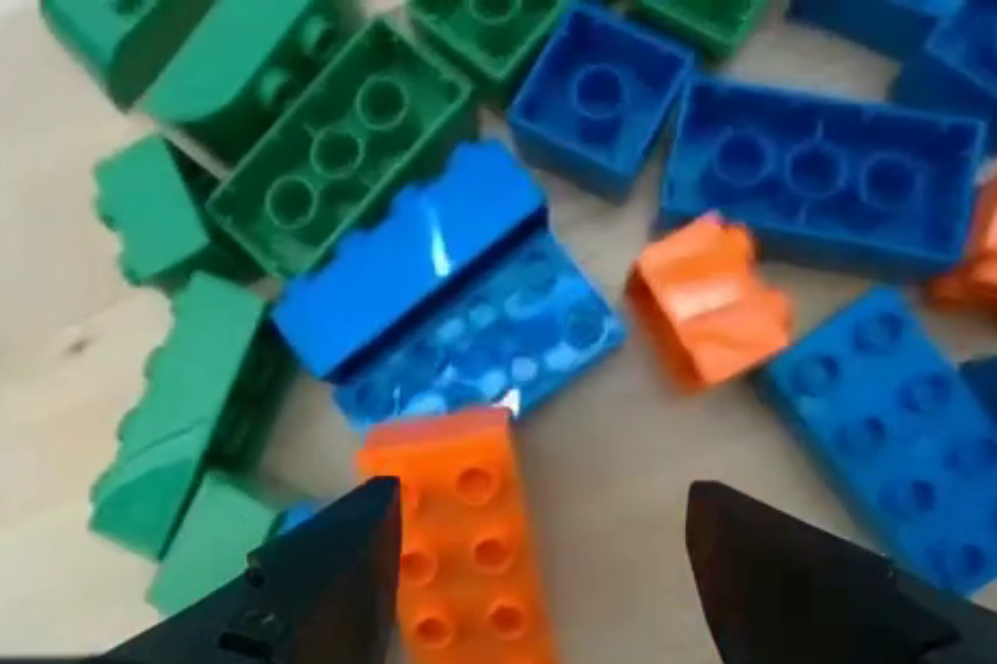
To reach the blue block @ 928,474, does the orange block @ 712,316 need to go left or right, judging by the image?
Right.
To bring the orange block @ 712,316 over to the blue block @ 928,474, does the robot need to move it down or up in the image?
Down.
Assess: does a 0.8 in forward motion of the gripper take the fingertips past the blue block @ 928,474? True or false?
False.
